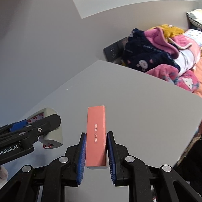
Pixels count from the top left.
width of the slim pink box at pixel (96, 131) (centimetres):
2
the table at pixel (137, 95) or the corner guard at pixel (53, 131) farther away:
table
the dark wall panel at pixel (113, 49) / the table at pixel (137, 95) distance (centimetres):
36
